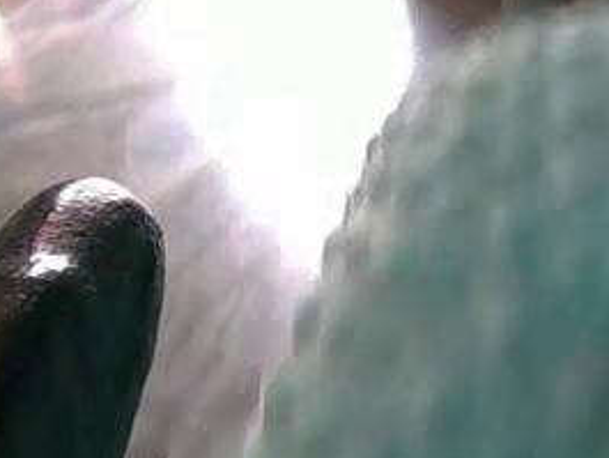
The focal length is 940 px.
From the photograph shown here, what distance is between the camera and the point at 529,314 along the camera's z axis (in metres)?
0.164

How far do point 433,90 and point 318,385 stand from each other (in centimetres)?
10.1

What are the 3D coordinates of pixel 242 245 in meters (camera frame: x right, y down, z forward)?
(-0.061, 0.016, 0.974)

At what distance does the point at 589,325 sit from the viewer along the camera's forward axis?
15.9 centimetres

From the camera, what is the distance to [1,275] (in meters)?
0.082

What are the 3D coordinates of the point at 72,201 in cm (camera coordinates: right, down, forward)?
(-2.3, -0.3, 9.8)

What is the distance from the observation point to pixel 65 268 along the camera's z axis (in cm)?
8.5

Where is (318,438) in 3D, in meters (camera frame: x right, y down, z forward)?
(0.003, 0.036, 0.164)

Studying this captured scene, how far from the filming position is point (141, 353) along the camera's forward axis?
100 mm

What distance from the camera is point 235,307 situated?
907 millimetres

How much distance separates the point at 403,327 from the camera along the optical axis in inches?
6.79

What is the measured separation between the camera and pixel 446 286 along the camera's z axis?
0.580 feet

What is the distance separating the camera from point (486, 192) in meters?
0.196
